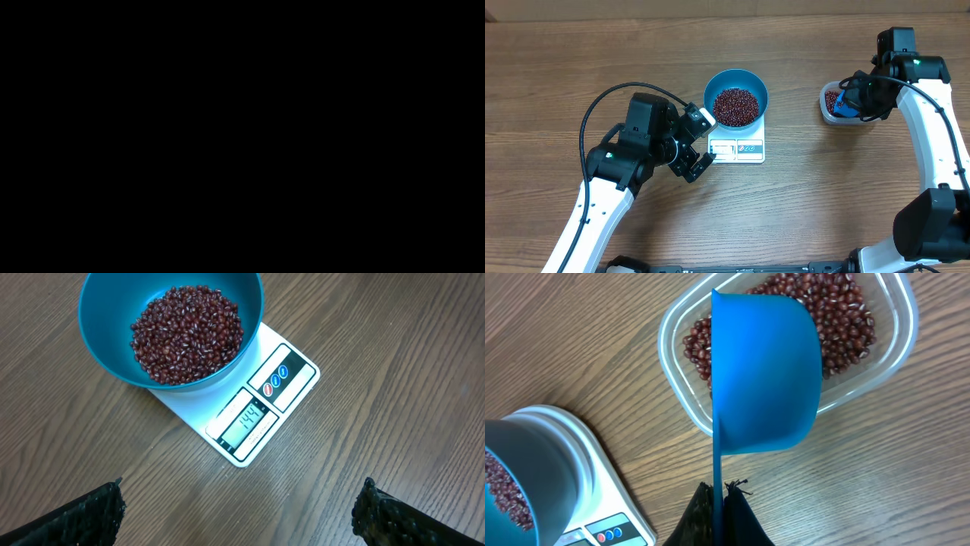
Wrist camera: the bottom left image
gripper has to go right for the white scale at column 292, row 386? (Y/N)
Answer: Y.
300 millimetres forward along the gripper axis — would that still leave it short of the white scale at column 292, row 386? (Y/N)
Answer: N.
